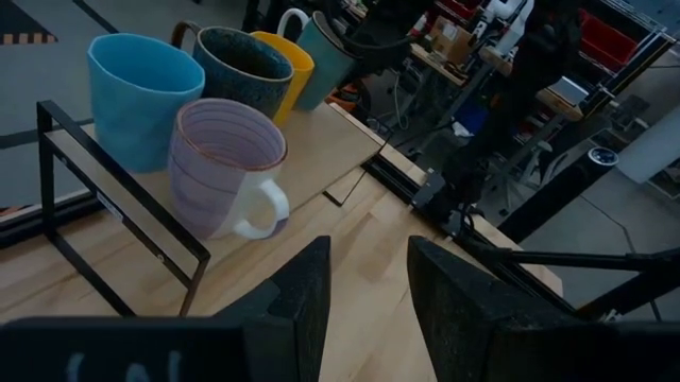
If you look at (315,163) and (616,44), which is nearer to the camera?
(315,163)

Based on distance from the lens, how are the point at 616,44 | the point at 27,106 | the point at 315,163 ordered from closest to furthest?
the point at 315,163 → the point at 27,106 → the point at 616,44

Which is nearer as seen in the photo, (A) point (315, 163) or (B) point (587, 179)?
(A) point (315, 163)

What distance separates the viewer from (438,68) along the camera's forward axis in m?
2.657

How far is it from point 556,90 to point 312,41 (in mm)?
2352

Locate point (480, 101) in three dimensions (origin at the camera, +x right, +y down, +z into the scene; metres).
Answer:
(1.094, -0.734, 2.702)

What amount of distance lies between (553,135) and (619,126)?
2.876 metres

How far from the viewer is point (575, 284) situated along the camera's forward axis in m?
2.551

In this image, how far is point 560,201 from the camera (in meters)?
1.710

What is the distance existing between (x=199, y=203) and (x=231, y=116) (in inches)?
3.23

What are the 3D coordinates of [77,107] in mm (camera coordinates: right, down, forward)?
(-1265, -413, 1622)

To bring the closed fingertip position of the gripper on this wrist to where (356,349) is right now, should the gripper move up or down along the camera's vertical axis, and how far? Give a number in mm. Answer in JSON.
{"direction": "down", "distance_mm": 192}

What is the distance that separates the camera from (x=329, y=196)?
0.669 m

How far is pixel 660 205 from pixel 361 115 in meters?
5.607

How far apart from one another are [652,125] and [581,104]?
10.671 ft

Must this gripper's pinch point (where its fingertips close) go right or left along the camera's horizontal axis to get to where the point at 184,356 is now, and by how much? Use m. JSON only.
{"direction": "left", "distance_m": 0.026}

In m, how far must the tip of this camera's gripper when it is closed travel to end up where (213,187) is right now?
0.172

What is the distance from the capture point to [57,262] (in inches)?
14.50

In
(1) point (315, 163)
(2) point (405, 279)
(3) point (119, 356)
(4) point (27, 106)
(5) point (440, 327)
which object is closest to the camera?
(3) point (119, 356)

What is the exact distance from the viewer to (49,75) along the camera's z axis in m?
1.685

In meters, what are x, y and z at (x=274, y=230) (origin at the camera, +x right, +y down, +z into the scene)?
(-0.052, 0.028, 0.265)

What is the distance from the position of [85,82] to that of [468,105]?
8.385ft

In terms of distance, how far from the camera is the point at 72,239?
0.393 meters

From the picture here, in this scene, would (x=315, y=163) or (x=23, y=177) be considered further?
(x=23, y=177)

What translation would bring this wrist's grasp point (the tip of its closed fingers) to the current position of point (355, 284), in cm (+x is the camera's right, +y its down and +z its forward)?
(1.1, 12.5, 43.5)

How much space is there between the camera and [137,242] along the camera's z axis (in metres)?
0.425

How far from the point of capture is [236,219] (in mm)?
282
